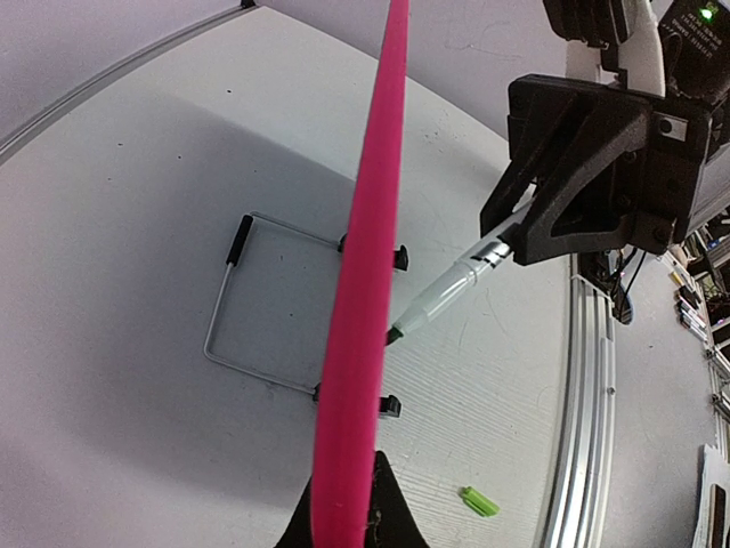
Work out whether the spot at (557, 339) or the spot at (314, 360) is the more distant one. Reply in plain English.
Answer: The spot at (557, 339) sits farther back.
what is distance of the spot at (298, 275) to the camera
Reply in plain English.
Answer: That's 366 millimeters.
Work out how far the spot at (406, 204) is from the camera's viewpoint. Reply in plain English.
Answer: The camera is 475 millimeters from the spot at (406, 204).
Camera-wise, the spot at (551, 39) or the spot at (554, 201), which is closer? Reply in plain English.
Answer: That's the spot at (554, 201).
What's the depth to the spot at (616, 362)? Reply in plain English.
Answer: Around 474 millimeters.
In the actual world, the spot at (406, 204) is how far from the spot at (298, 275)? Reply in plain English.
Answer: ~181 millimeters
